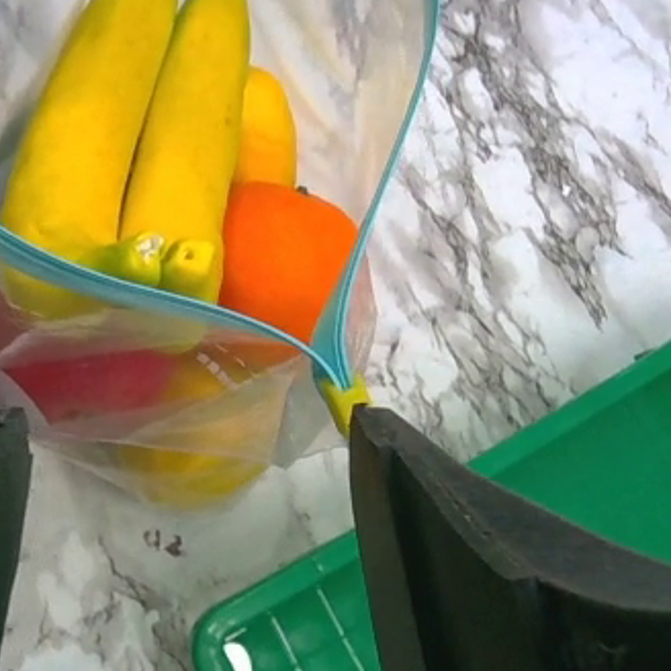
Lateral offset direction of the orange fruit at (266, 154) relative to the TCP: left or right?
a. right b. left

a.

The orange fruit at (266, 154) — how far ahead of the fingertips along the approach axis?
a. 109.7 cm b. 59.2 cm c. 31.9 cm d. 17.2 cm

d.

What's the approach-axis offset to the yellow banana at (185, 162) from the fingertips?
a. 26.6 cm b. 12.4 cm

b.

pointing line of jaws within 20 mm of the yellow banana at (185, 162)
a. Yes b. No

b.

